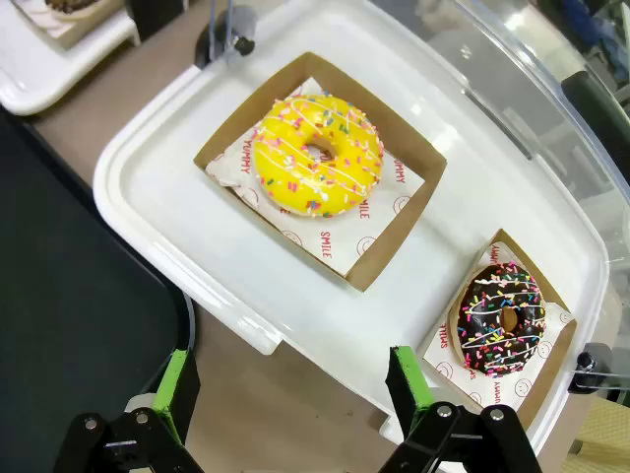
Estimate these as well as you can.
Comparing the yellow donut near (x=305, y=184) and the brown cardboard holder near (x=406, y=143), the more distant object is the brown cardboard holder.
The yellow donut near (x=305, y=184) is roughly 3.5 inches across.
